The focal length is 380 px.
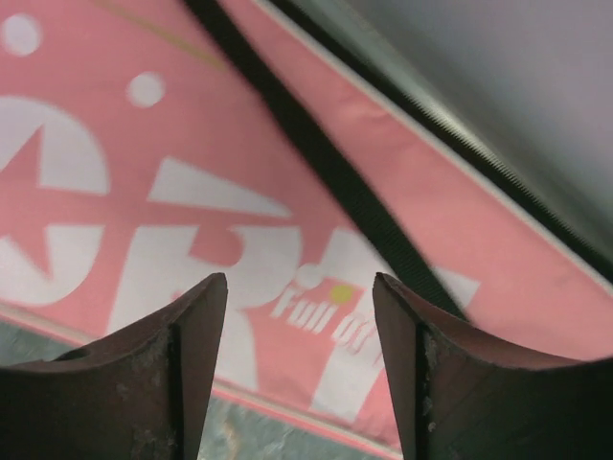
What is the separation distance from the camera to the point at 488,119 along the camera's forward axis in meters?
0.186

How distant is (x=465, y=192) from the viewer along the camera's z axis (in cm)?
18.4

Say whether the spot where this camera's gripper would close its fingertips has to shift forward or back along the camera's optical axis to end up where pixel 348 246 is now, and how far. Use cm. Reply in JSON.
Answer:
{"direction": "forward", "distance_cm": 3.6}

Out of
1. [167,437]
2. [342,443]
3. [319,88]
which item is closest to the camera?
[167,437]

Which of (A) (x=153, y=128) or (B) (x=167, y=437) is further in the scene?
(A) (x=153, y=128)

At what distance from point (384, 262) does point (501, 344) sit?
10.9 cm

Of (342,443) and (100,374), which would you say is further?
(342,443)

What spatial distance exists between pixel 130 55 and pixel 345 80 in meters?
0.102

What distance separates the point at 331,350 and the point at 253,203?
8.7cm

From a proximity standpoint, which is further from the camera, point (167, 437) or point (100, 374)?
point (167, 437)

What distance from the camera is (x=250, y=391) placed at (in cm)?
20.4

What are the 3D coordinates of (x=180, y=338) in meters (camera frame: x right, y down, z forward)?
(-0.031, 0.027, 0.094)

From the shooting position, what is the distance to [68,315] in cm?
19.4

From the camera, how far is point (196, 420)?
0.359ft

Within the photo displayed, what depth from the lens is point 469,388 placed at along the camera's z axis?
66 mm

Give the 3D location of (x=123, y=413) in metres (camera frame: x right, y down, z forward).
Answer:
(-0.032, 0.032, 0.065)

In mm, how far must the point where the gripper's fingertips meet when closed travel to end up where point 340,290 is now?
46

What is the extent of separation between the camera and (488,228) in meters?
0.186

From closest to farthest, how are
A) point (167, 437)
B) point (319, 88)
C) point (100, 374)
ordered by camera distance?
point (100, 374) < point (167, 437) < point (319, 88)

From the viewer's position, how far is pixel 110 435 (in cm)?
6.3

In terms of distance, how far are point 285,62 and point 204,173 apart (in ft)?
0.213

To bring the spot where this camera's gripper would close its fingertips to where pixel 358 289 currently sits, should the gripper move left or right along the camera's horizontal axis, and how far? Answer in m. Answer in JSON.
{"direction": "right", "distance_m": 0.029}

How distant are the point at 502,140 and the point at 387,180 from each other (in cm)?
6.3

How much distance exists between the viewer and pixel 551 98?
18.6cm

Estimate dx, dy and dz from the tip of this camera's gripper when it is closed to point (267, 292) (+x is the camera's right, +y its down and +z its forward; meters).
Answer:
(-0.017, 0.010, 0.040)

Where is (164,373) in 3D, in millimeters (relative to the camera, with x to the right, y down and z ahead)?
(-32, 32, 84)

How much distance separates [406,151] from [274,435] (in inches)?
6.99
